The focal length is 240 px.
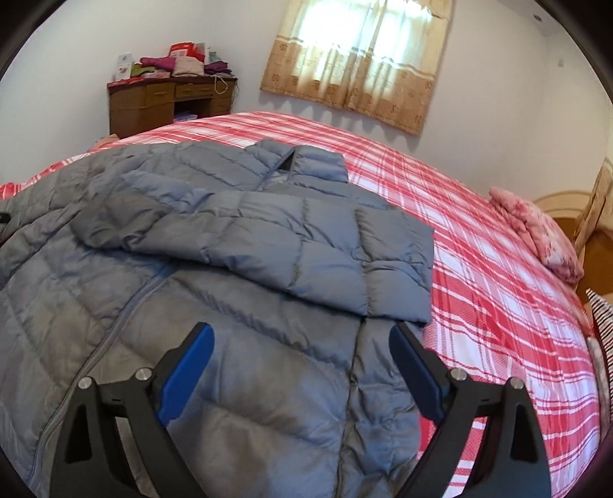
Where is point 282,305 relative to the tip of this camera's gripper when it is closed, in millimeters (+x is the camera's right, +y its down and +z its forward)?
(-13, -3, 46)

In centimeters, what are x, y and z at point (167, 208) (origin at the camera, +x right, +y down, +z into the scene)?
(-12.8, -5.1, 20.1)

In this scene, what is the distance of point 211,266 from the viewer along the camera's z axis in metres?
0.182

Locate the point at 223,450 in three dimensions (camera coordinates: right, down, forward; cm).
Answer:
(-4.1, 10.3, 9.3)

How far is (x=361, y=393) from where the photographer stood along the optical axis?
135 mm

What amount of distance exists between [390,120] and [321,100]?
643 mm

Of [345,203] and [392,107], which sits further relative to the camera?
[392,107]

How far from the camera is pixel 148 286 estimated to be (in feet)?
0.529

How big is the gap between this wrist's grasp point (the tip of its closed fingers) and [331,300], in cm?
5.6

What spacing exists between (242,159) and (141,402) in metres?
0.405

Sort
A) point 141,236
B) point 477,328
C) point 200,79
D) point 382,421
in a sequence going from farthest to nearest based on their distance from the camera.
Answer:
1. point 200,79
2. point 477,328
3. point 141,236
4. point 382,421

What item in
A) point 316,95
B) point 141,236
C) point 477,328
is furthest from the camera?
point 316,95

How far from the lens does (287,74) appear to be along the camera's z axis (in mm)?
1695

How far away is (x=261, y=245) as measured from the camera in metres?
0.193

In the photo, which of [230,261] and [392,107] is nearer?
[230,261]

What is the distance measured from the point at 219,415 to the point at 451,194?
856 millimetres

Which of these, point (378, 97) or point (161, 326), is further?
point (378, 97)

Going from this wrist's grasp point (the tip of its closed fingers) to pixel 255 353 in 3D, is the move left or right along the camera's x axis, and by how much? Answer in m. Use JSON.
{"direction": "left", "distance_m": 0.030}

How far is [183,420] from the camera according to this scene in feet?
0.325

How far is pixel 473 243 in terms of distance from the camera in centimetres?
39.3

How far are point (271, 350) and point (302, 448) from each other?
0.231ft

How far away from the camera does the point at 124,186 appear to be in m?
0.187

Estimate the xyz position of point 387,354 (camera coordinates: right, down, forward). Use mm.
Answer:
(65, 68, 153)

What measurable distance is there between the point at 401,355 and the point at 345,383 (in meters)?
0.063

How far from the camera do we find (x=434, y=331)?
0.652ft

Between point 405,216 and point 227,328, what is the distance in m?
0.248

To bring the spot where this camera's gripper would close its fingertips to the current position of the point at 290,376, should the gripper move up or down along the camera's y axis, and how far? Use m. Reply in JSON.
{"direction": "down", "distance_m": 0.038}
